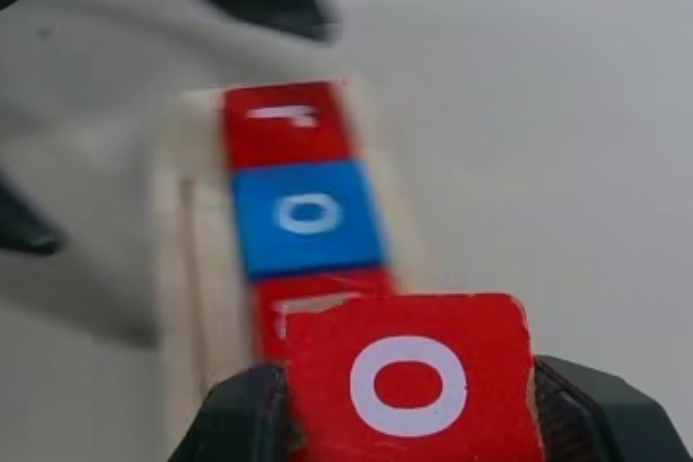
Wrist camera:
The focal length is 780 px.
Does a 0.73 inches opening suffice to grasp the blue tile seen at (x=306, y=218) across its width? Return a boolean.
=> false
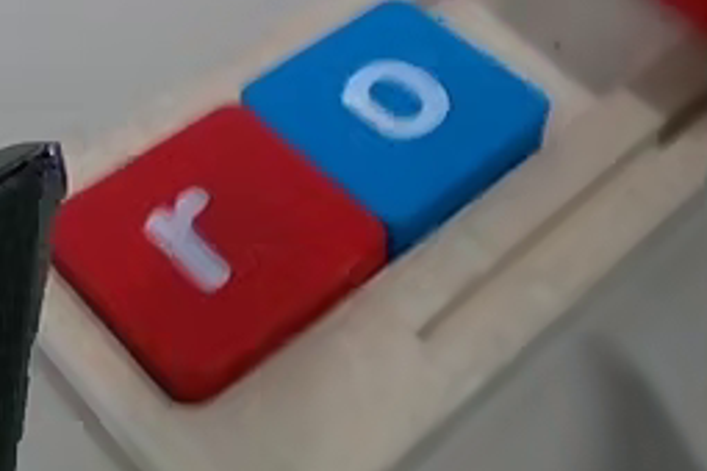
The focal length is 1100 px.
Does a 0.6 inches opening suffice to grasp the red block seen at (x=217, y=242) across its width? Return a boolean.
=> false
